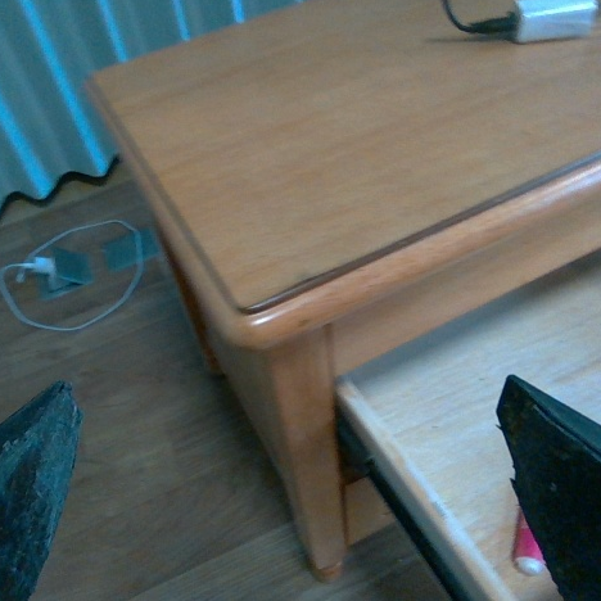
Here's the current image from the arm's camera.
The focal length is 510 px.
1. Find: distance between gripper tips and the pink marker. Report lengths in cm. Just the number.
30.7
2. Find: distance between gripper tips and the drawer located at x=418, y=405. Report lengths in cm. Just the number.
34.2
